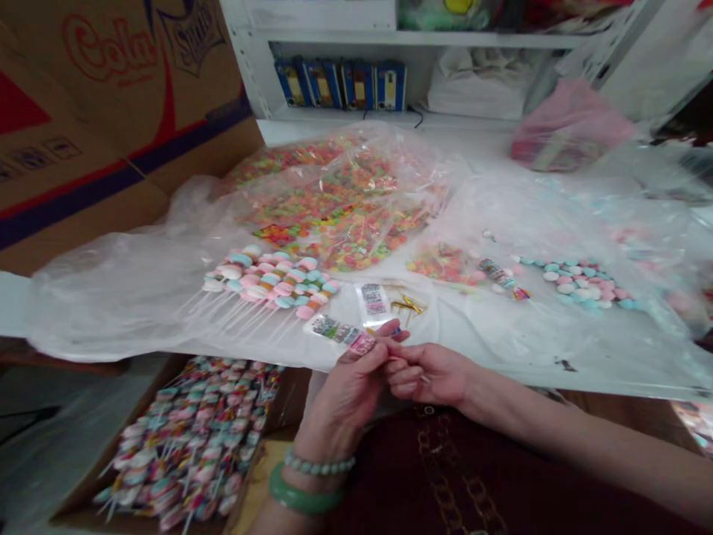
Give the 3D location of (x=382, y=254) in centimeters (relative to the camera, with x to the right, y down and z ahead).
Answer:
(5.5, -3.5, 49.3)

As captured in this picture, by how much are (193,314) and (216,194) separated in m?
0.336

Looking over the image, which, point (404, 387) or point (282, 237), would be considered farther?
point (282, 237)

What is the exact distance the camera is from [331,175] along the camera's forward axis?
57.2 centimetres

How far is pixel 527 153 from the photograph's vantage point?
2.189ft

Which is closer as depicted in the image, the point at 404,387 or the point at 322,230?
the point at 404,387

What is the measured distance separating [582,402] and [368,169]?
108.0cm

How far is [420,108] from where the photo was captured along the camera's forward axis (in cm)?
103.1

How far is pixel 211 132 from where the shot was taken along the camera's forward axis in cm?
61.5

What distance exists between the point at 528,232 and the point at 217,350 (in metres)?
0.536

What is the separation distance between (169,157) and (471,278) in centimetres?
69.6

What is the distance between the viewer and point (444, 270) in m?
0.424

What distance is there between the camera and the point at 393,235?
20.22 inches

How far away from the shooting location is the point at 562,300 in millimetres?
378

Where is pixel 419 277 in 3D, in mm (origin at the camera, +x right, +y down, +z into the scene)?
(118, 25, 428)

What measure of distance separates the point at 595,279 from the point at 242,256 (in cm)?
63.7

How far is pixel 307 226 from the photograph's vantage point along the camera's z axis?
0.577 metres

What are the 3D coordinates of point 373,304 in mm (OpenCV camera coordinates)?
(33, 86, 423)

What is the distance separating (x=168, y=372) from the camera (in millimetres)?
636

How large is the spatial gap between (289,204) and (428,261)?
0.375 m
